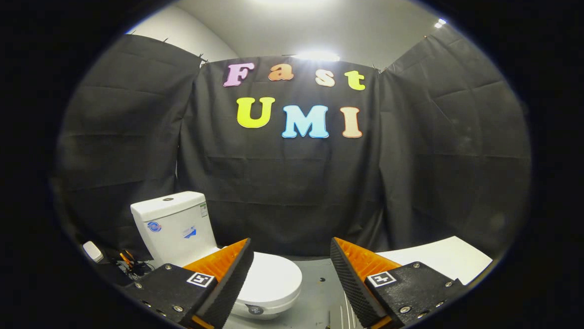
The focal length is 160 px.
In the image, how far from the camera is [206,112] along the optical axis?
1206mm

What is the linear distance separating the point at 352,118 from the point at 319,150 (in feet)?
1.33

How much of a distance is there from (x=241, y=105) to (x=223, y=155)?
0.49 m

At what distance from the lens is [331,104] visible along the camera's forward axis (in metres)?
1.22

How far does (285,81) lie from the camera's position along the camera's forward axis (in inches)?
49.86

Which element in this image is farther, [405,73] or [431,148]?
[405,73]

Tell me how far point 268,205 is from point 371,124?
107.5cm

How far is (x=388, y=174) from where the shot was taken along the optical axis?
942 millimetres

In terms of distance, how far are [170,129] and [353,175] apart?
1549 millimetres

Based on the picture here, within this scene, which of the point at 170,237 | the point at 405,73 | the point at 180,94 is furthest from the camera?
the point at 180,94

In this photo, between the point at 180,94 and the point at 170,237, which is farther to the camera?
the point at 180,94

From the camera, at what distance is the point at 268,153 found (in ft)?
3.94

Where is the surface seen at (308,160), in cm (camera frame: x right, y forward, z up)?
(12.0, 118.6, 3.2)

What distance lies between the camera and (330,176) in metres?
1.17

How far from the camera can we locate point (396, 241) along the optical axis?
0.73 metres

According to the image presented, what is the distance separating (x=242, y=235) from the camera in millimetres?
1168

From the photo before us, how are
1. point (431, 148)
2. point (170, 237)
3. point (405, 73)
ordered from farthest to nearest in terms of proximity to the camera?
point (405, 73) > point (431, 148) > point (170, 237)

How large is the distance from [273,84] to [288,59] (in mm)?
408

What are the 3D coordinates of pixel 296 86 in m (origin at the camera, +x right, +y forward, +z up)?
(0.033, 1.253, 0.767)

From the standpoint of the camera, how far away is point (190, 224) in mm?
546

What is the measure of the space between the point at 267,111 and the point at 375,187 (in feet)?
3.48

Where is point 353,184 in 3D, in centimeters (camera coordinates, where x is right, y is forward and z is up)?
(45.0, 113.5, -16.3)

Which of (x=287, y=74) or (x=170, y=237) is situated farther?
(x=287, y=74)
